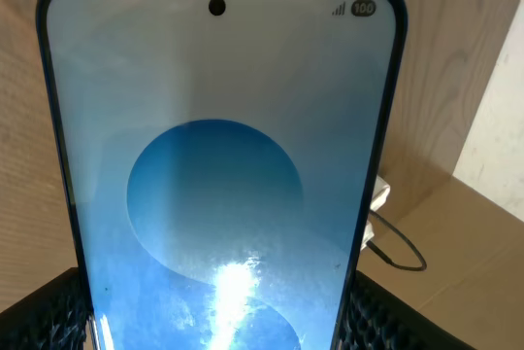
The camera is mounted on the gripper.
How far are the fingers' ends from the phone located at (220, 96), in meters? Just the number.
0.057
